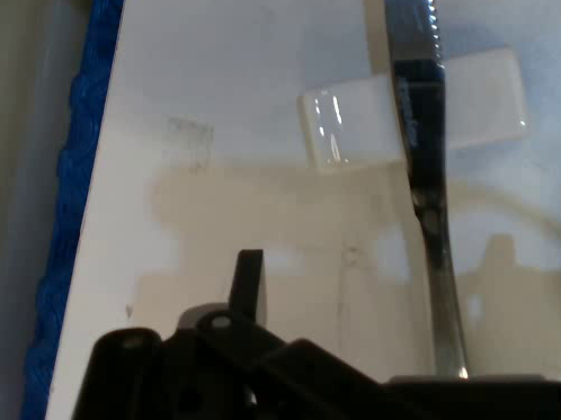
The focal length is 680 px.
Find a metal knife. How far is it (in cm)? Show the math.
Location: (420, 92)
Opposite edges: (401, 130), (445, 125)
Size in pixels = sqrt((445 - 401)^2 + (130 - 125)^2) = 44 px
Actual size ≈ 1.4 cm
Distance = focal length * actual size / size in pixels = 680 * 1.4 / 44 = 21.6 cm
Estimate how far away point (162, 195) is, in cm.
26.6
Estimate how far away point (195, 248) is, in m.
0.264
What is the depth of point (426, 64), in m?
0.229
